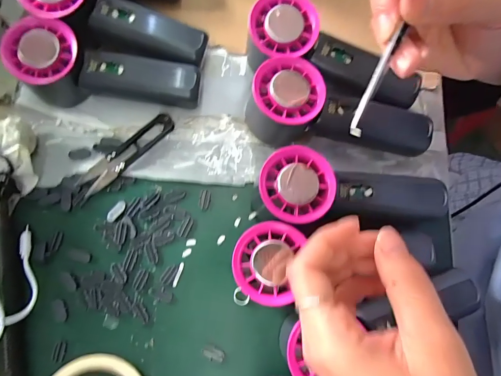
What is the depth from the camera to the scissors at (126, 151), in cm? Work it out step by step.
Edges: (78, 194), (172, 119)
Actual size across the view: about 10.8 cm
Apparent size = sqrt((172 - 78)^2 + (194 - 119)^2) = 120 px
Focal length: about 320 px
Distance from the camera = focal length * actual size / apparent size = 320 * 10.8 / 120 = 28.8 cm
